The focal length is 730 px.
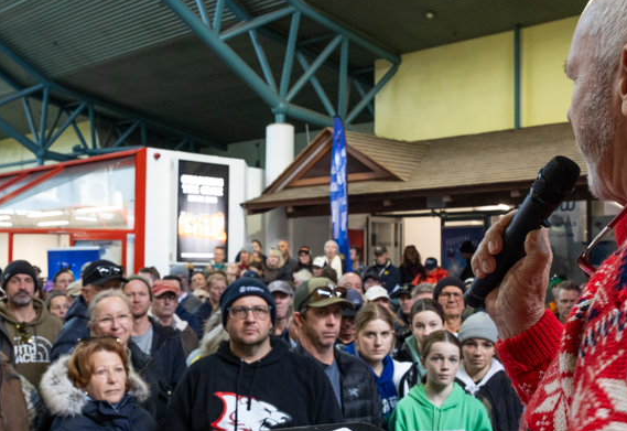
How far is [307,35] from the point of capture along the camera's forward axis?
44.2ft

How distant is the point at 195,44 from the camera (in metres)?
14.3

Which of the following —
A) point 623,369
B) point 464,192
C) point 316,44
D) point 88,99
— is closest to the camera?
point 623,369

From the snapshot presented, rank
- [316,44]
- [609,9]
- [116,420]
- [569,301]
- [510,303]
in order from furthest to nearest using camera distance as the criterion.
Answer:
[316,44]
[569,301]
[116,420]
[510,303]
[609,9]

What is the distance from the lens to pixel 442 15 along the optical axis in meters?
12.3

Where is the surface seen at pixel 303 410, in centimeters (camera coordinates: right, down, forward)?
(-5, 84, 311)

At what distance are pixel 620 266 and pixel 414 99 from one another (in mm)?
13295

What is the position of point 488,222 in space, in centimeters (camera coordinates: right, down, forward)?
(259, 11, 1121)

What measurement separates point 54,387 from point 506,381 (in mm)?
2385

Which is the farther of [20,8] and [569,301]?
[20,8]

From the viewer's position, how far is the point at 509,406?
3.96m

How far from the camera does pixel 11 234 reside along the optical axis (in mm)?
12703

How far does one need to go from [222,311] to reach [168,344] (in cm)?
162

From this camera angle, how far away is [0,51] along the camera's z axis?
1620 centimetres

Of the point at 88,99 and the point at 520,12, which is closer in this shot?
the point at 520,12

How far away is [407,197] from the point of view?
11.6 metres

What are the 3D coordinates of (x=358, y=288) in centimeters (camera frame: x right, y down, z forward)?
(44, 74, 741)

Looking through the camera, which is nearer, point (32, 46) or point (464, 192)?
point (464, 192)

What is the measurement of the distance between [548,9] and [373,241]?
4.70m

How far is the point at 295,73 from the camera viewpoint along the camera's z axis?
577 inches

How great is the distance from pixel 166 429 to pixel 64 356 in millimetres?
605

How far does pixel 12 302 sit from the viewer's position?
5213 mm

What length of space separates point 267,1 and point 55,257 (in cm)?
561
